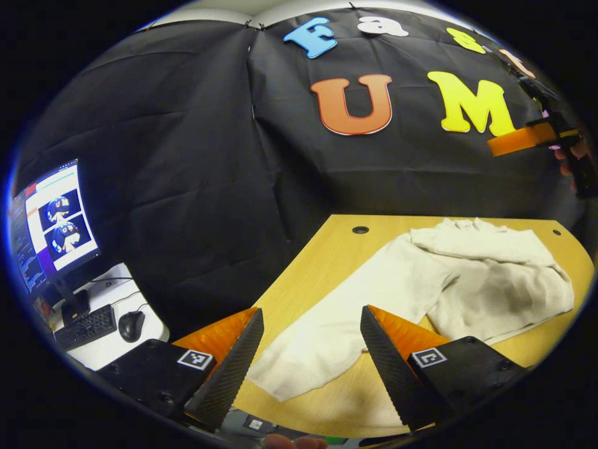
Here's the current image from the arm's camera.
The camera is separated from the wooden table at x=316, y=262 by 18.0 inches.
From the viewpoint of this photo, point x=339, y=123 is 25.1 inches away.
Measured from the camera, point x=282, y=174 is 30.9 inches away.
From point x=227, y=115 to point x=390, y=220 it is 29.4 inches.
